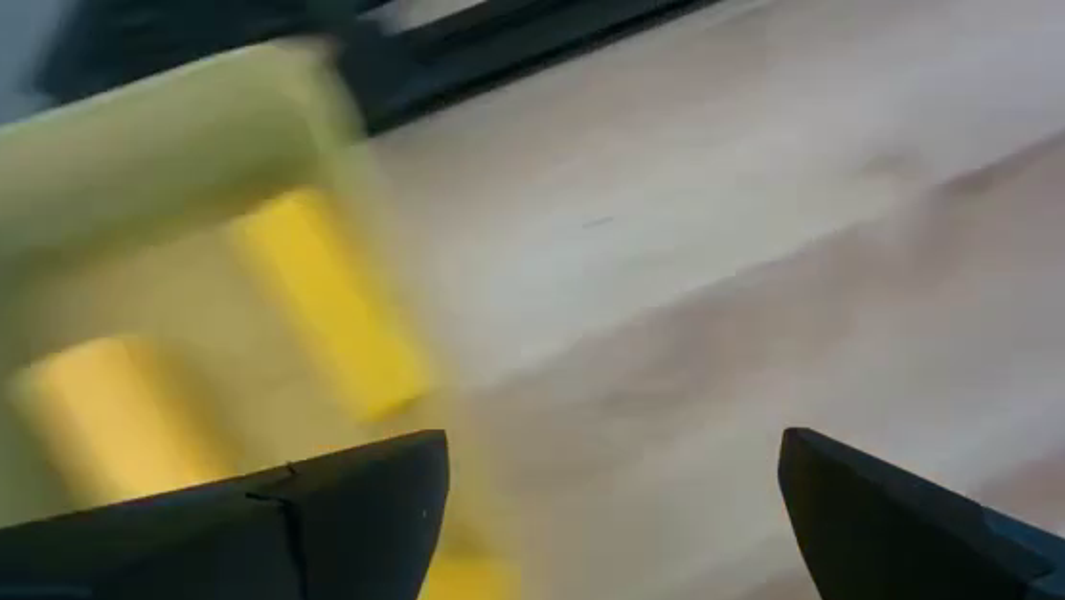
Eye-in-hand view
How long is the yellow block at (311, 267), as best you can tell? Answer in a sentence.
The longest side of the yellow block at (311, 267) is approximately 0.075 m.
will need to grip the yellow block at (311, 267), how wide is it
Answer in a sentence.
The true width of the yellow block at (311, 267) is 0.028 m.
